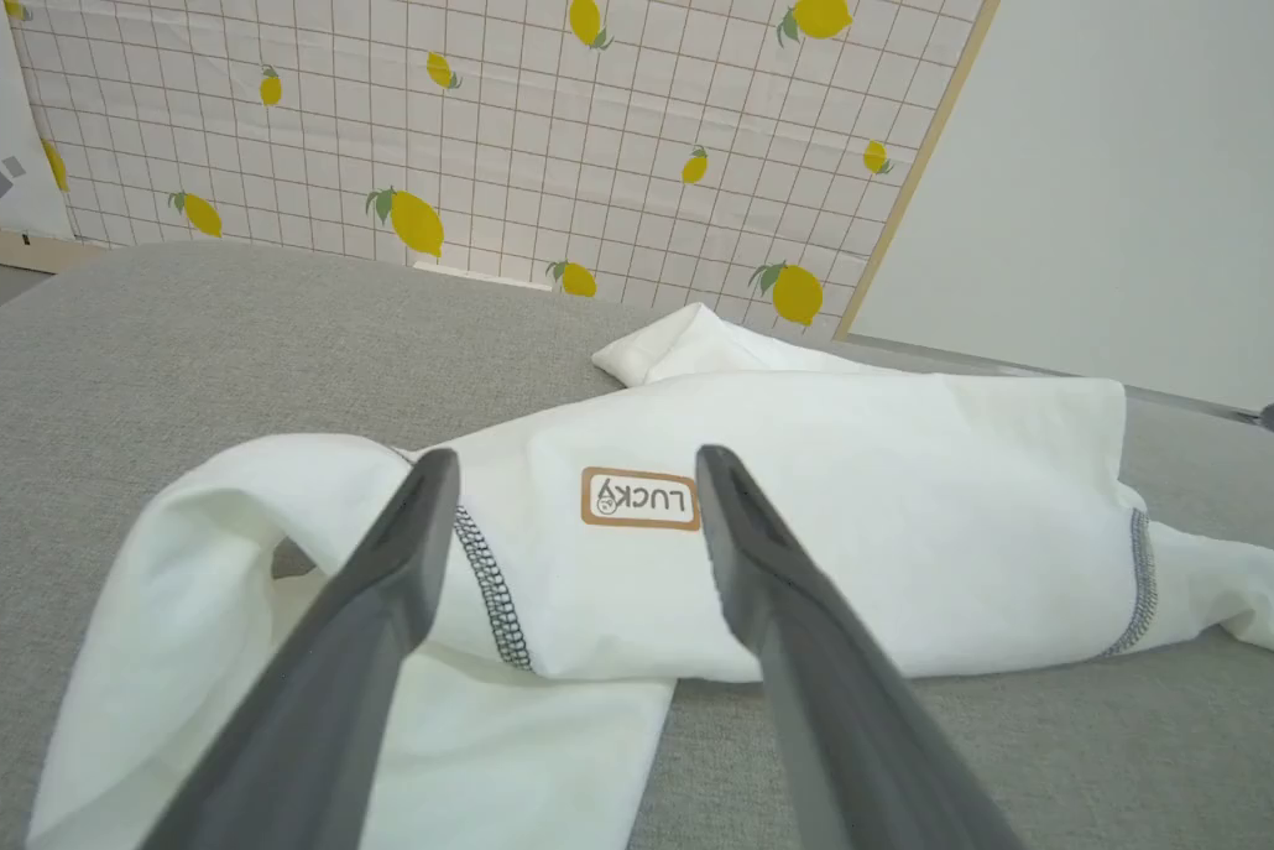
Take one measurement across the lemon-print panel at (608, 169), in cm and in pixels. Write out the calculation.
True size ≈ 125.0 cm
Edge pixels: (68, 169), (912, 169)
Size in pixels = 912 - 68 = 844 px
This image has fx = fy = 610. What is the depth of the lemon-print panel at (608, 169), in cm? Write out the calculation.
Depth = focal length × true size / size in pixels = 610 × 125.0 / 844 = 90.3 cm
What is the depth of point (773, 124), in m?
0.80
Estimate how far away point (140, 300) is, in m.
0.36
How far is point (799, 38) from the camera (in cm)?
74.1
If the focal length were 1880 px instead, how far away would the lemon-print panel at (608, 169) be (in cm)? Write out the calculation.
Depth = focal length × true size / size in pixels = 1880 × 125.0 / 844 = 278.4 cm
